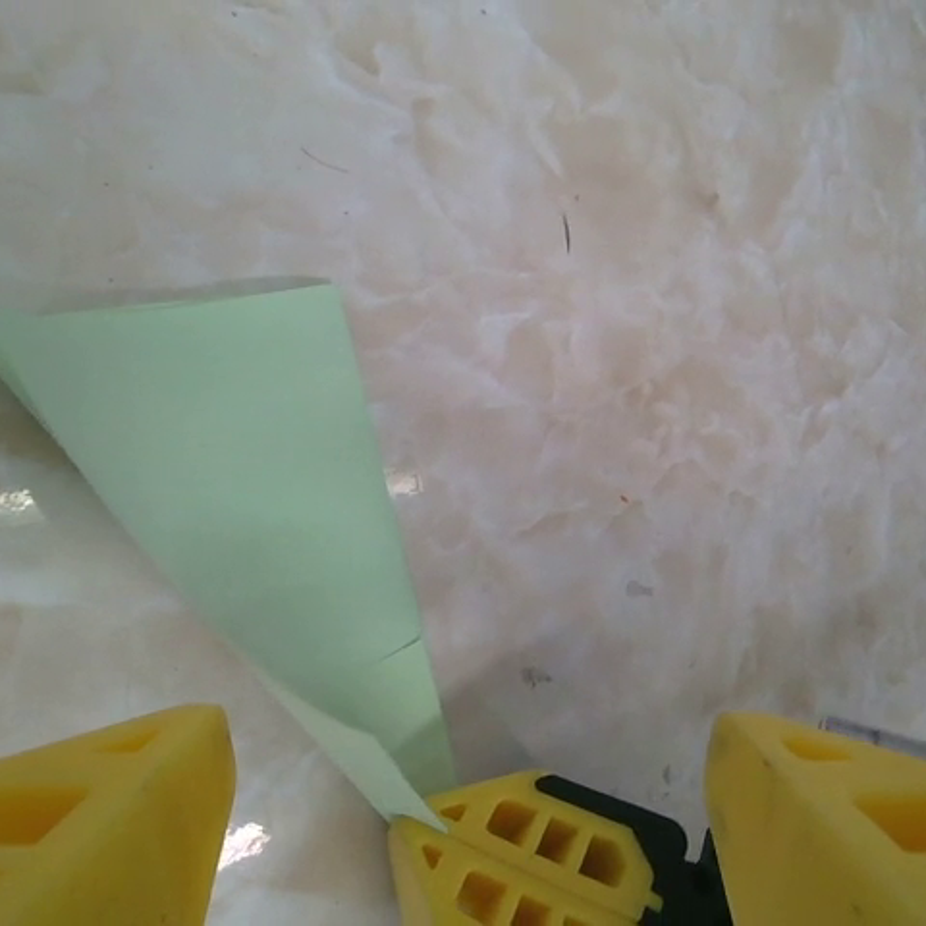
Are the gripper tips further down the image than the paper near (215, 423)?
Yes.
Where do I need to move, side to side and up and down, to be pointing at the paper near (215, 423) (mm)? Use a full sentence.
For a straight-on approach to the paper near (215, 423), shift the end effector 60 millimetres left and 4 millimetres up.
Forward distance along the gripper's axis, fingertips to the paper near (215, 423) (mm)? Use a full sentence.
Looking down the gripper's axis, the fingertips are behind the paper near (215, 423) by 94 millimetres.
